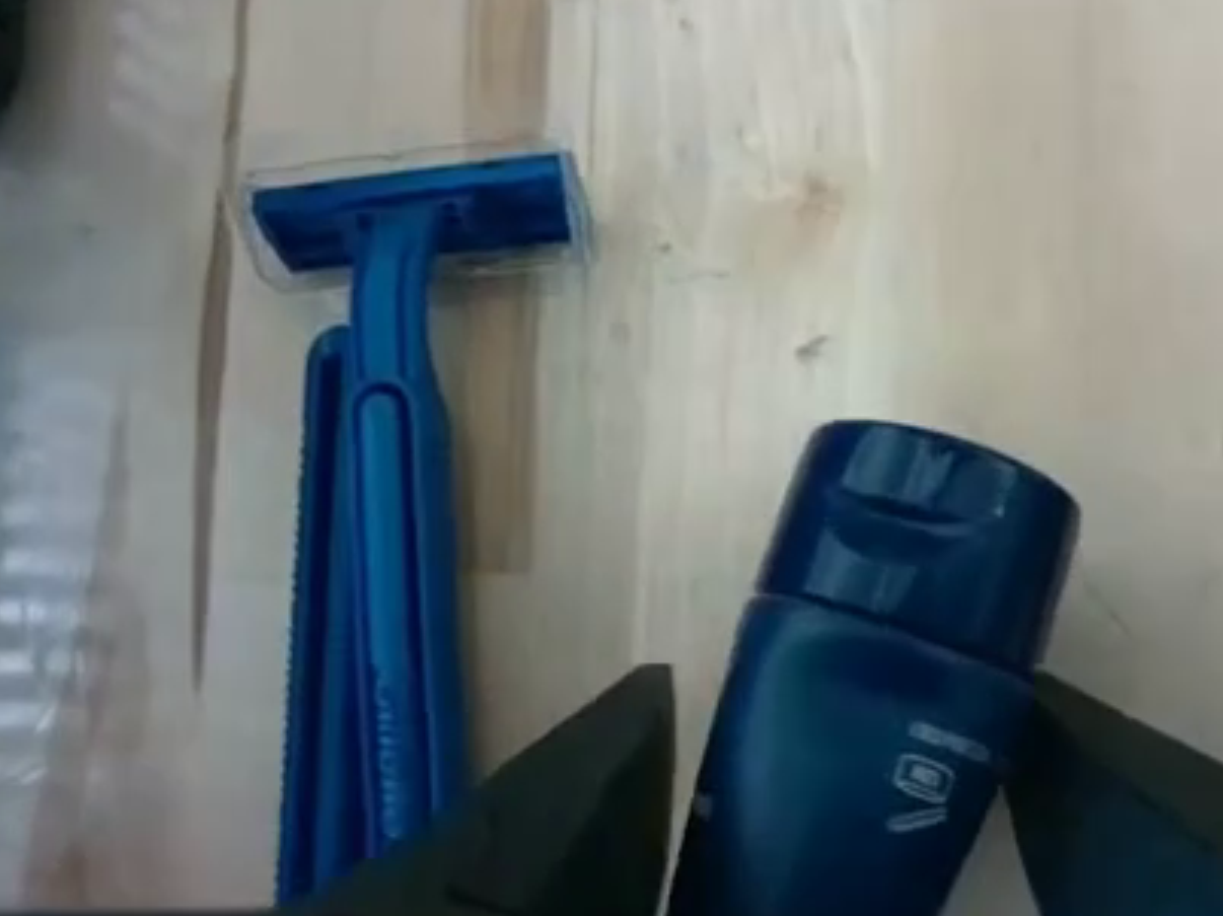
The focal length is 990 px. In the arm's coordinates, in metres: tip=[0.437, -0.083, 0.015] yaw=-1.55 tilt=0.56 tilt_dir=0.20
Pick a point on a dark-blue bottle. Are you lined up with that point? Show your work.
Dark-blue bottle: at (880, 634)
Spot straight below the gripper: (841, 710)
Gap right in the image ≈ 0.004 m
Gap up in the image ≈ 0.006 m
Image right, in the arm's axes = (cos(yaw), sin(yaw)) = (cos(-1.55), sin(-1.55)) = (0.021, -1.000)
Image up, in the arm's axes = (-sin(yaw), cos(yaw)) = (1.000, 0.021)
Move = gap right × image right + gap up × image up = 0.004 × (0.021, -1.000) + 0.006 × (1.000, 0.021) = (0.006, -0.004) m
New position = tip + move = (0.437, -0.083) + (0.006, -0.004) = (0.443, -0.087) m
Distance to move = √(0.006² + (-0.004)²) = 0.007 m
Lined up (within 0.02 m)? 0.007 < 0.02, so yes
